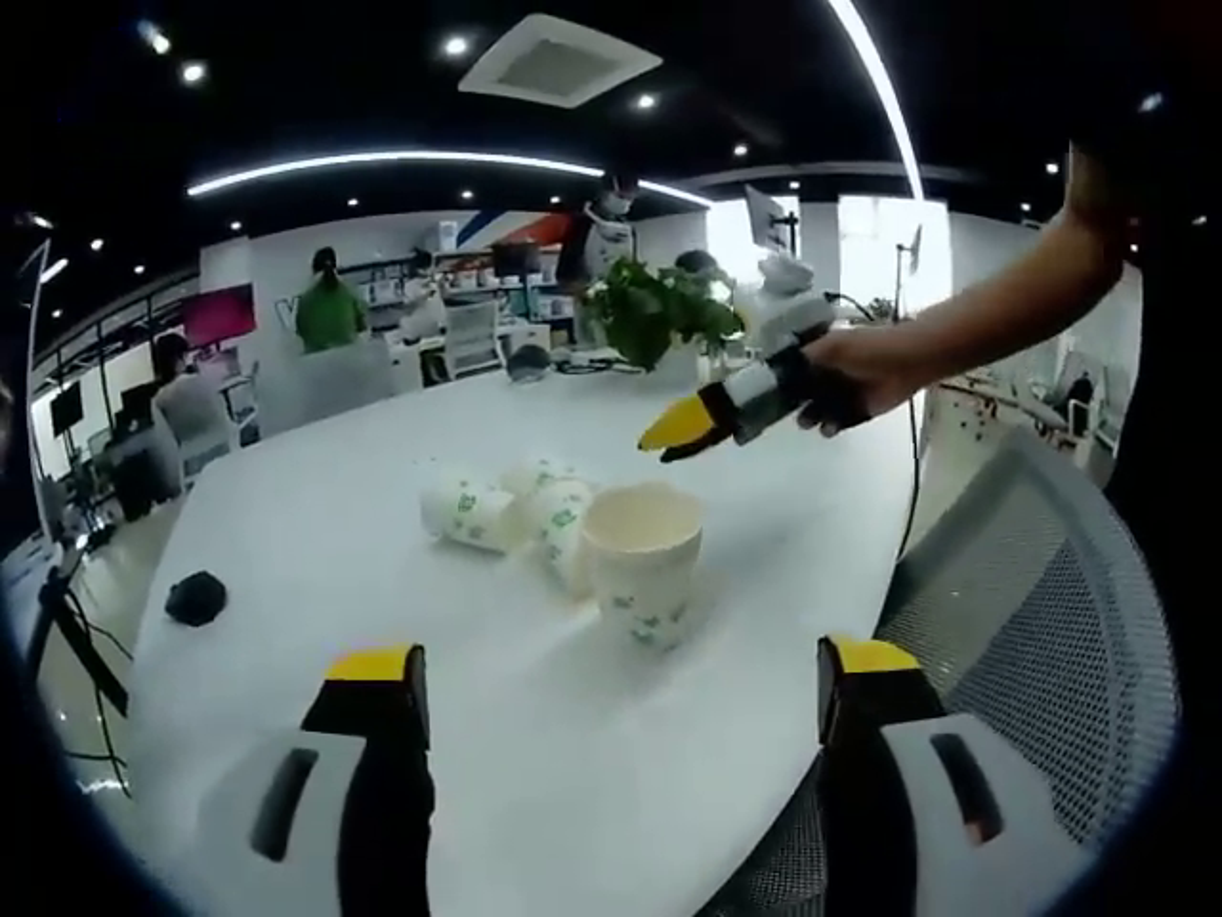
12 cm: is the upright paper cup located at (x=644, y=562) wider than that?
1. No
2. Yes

1

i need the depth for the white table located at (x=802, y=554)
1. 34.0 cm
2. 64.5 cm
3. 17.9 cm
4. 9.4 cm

1

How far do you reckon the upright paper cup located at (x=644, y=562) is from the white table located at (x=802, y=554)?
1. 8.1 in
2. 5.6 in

1

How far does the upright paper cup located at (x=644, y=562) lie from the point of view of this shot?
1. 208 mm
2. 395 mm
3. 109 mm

1

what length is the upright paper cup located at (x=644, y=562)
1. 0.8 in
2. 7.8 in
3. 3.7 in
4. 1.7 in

3

